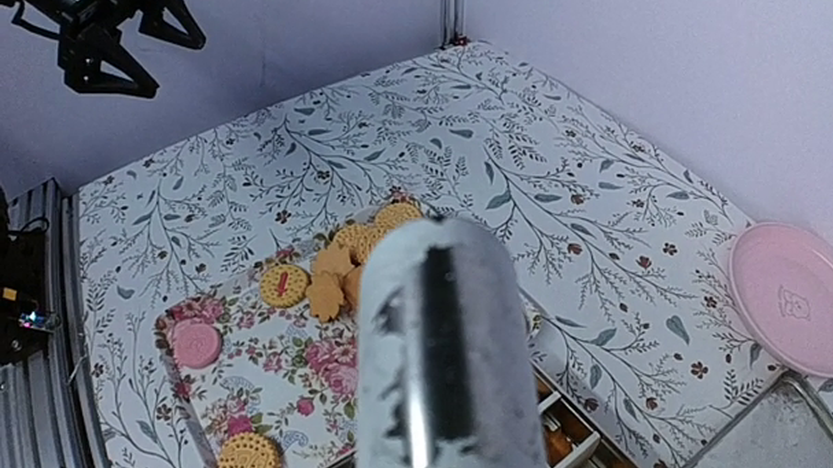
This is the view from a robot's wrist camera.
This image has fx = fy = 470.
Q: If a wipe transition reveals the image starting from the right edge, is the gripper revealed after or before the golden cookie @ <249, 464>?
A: before
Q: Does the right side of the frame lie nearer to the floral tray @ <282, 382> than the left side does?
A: no
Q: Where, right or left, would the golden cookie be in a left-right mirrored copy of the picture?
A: right
